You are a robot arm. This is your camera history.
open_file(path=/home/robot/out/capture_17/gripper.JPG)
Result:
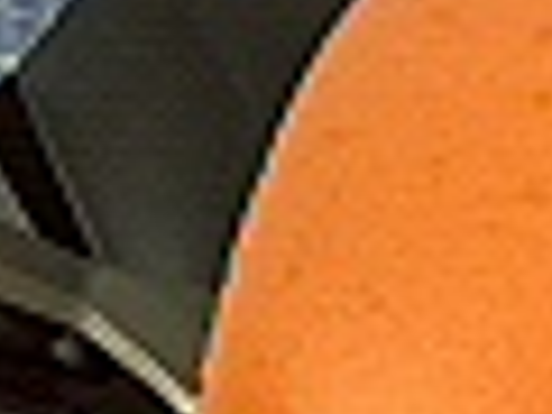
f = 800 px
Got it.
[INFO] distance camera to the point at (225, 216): 50.1 centimetres
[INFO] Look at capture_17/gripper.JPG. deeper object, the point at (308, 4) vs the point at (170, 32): The point at (170, 32)
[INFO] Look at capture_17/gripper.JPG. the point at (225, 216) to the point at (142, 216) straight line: 7.1 centimetres
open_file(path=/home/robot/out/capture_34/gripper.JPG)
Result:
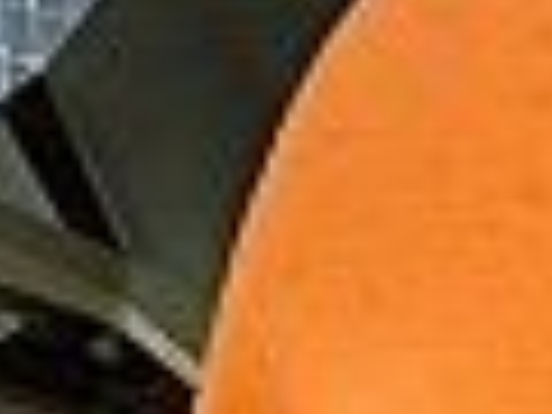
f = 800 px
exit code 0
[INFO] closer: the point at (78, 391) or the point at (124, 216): The point at (78, 391)
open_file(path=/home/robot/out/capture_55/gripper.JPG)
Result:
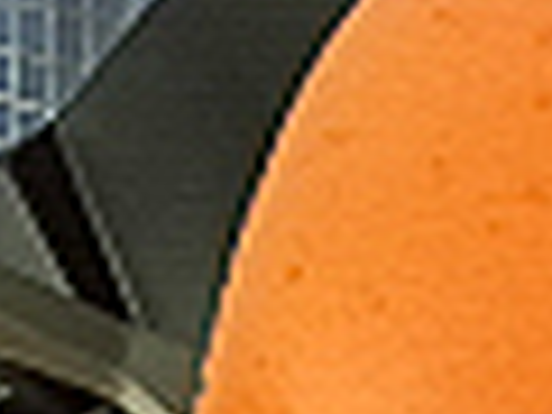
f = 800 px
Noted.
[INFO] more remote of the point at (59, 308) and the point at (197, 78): The point at (197, 78)
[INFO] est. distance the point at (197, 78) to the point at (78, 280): 15.3 centimetres
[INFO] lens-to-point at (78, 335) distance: 31.9 centimetres
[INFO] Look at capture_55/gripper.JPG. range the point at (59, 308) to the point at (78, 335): 1.4 centimetres
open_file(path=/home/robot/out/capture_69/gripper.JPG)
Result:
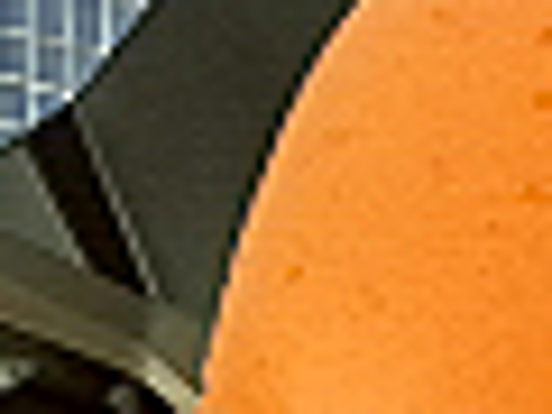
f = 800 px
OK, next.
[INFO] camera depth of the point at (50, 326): 30.2 centimetres
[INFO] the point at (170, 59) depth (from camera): 51.9 centimetres
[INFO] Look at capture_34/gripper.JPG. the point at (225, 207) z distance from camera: 51.0 centimetres
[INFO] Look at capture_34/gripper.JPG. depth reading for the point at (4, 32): 94.2 centimetres
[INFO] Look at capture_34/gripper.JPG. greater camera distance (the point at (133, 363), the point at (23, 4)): The point at (23, 4)
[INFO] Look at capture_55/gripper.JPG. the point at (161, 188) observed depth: 51.9 centimetres
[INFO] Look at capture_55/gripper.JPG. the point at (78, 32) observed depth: 86.7 centimetres
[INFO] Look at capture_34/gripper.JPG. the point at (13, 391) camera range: 30.7 centimetres
